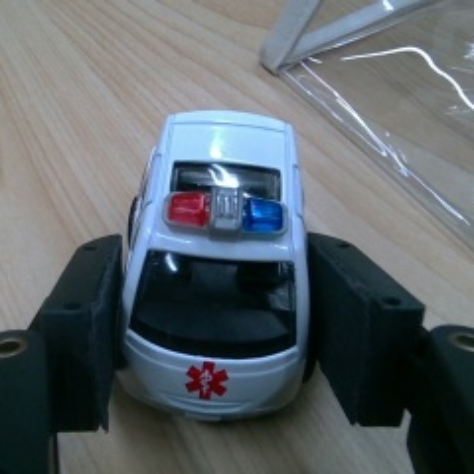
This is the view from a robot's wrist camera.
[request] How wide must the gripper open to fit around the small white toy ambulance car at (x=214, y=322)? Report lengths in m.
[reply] approximately 0.033 metres
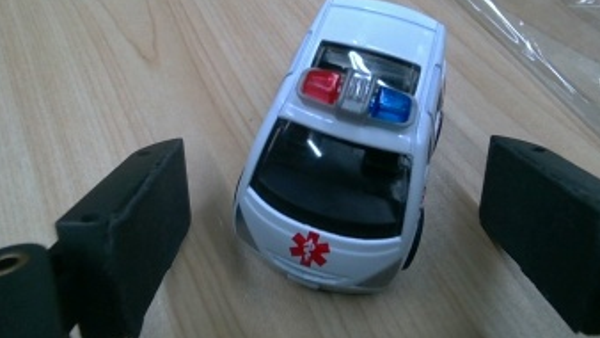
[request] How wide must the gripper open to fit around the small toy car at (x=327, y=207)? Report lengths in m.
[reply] approximately 0.037 metres
